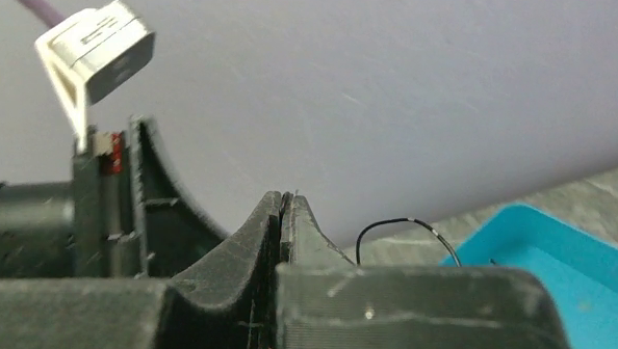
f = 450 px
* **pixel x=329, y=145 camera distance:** 45.4 centimeters
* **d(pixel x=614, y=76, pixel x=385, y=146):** 23.9 centimeters
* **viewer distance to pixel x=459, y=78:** 42.6 centimeters
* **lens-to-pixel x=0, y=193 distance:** 19.0 centimeters
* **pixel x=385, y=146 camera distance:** 46.4 centimeters
